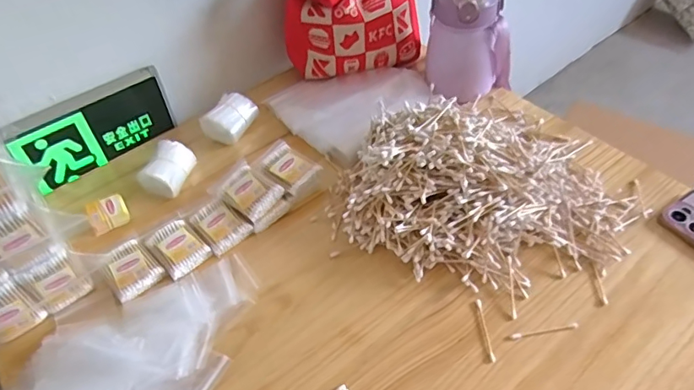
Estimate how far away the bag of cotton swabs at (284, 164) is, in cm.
69.2
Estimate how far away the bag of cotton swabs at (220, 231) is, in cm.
65.3
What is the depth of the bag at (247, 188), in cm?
67.3
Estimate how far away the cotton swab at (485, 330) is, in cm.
54.4
